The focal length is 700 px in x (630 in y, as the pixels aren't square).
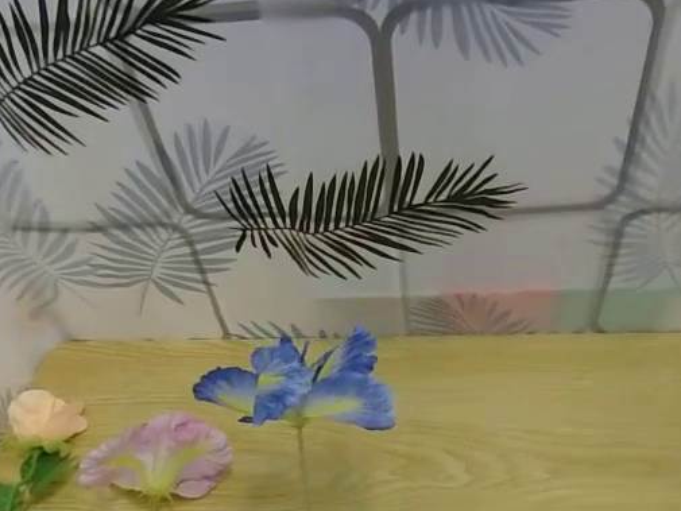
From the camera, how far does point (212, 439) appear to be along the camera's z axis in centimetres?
60.9

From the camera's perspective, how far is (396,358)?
735 millimetres

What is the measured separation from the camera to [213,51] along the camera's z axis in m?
0.533

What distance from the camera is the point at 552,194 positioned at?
59.3cm

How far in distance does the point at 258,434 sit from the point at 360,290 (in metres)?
0.188

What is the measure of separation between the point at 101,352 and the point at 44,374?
67 millimetres

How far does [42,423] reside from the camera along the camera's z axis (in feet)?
2.173

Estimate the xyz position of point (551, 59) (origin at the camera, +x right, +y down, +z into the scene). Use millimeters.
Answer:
(150, -152, 510)

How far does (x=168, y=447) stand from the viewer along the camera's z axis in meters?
0.604

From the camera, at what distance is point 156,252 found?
69.4 centimetres

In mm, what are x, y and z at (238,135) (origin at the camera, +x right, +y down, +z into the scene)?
(-82, -105, 584)

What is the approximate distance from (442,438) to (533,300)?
0.593ft

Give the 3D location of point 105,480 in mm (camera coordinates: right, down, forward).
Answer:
(-203, 216, 592)

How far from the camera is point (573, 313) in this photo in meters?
0.702

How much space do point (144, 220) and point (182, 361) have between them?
20.7 cm

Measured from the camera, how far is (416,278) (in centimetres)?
68.0
